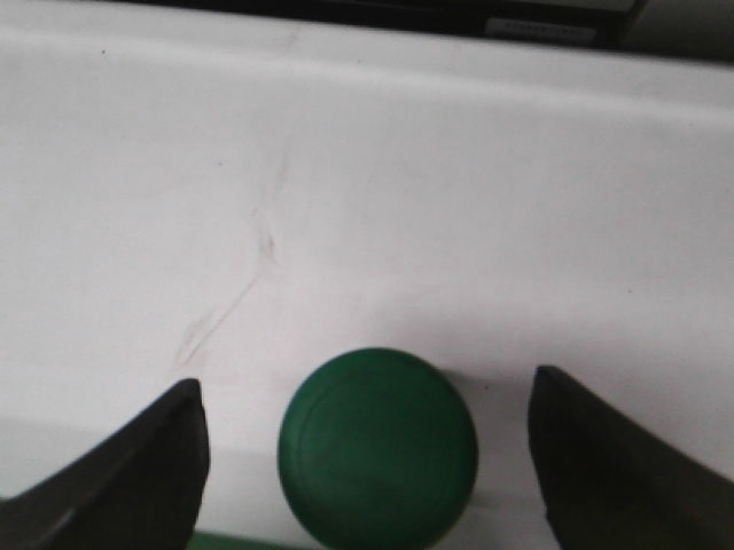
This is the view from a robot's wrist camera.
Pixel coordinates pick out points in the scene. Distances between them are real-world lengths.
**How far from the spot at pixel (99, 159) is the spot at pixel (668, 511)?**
20.8 cm

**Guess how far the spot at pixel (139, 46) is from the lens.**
22.0 cm

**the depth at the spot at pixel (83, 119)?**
21.4 cm

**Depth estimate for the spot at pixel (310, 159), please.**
20.5 cm

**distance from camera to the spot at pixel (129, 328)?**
19.4 cm

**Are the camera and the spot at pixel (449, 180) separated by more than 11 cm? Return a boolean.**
true

